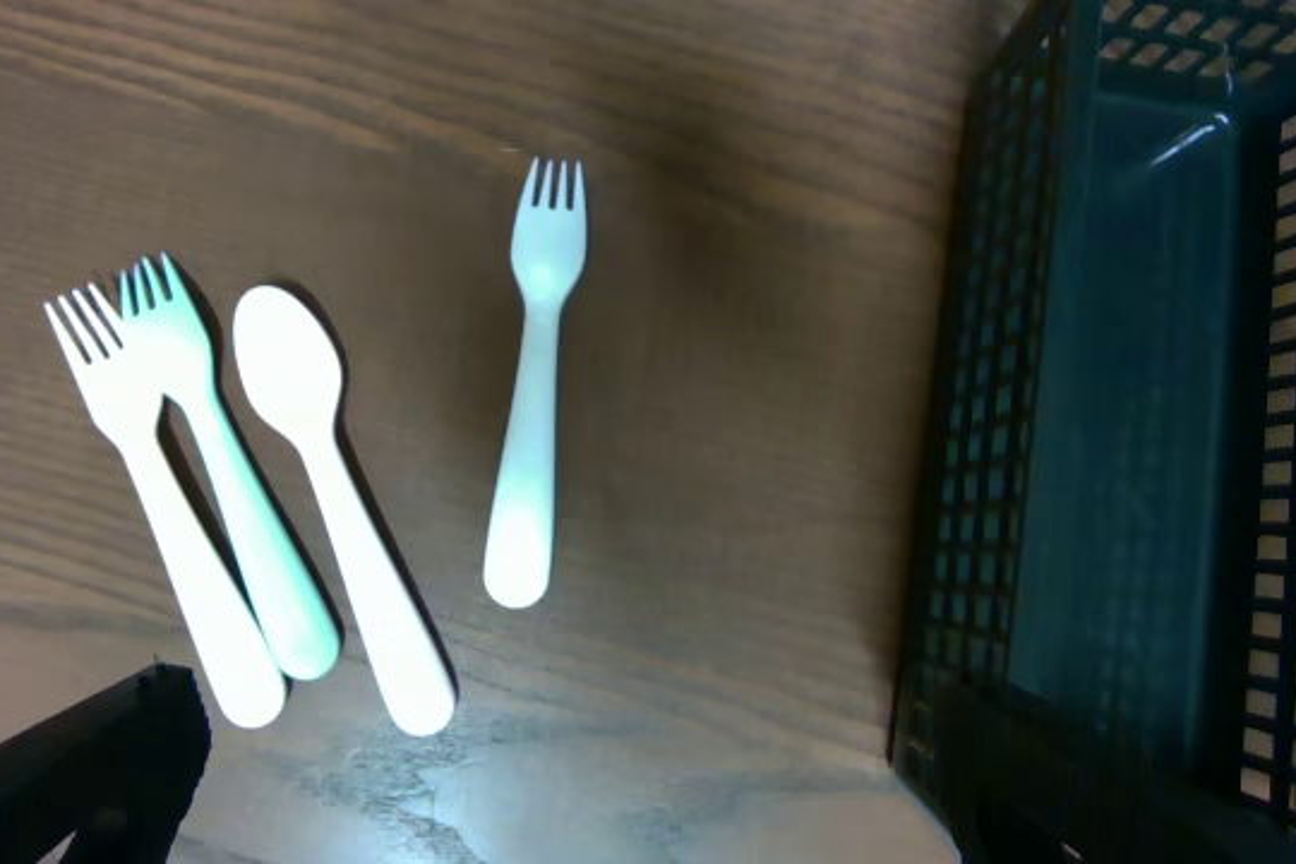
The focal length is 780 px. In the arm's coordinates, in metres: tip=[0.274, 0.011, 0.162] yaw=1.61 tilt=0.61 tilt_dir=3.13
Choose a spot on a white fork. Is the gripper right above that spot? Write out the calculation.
White fork: pixel (121, 397)
Spot straight below the gripper: (536, 609)
Offset right in the image ~ -0.143 m
Offset up in the image ~ 0.071 m
Image right, in the arm's axes = (cos(yaw), sin(yaw)) = (cos(1.61), sin(1.61)) = (-0.039, 0.999)
Image up, in the arm's axes = (-sin(yaw), cos(yaw)) = (-0.999, -0.039)
Move = offset right * image right + offset up * image up = -0.143 * (-0.039, 0.999) + 0.071 * (-0.999, -0.039) = (-0.065, -0.146) m
New position = tip + move = (0.274, 0.011) + (-0.065, -0.146) = (0.209, -0.135) m
Distance to move = sqrt((-0.065)**2 + (-0.146)**2) = 0.160 m
Lined up (within 0.02 m)? 0.160 >= 0.02, so no
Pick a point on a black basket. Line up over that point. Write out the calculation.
Black basket: pixel (1112, 596)
Spot straight below the gripper: (536, 609)
Offset right in the image ~ 0.199 m
Offset up in the image ~ 0.005 m
Image right, in the arm's axes = (cos(yaw), sin(yaw)) = (cos(1.61), sin(1.61)) = (-0.039, 0.999)
Image up, in the arm's axes = (-sin(yaw), cos(yaw)) = (-0.999, -0.039)
Move = offset right * image right + offset up * image up = 0.199 * (-0.039, 0.999) + 0.005 * (-0.999, -0.039) = (-0.013, 0.199) m
New position = tip + move = (0.274, 0.011) + (-0.013, 0.199) = (0.261, 0.210) m
Distance to move = sqrt((-0.013)**2 + 0.199**2) = 0.199 m
Lined up already (within 0.02 m)? 0.199 >= 0.02, so no
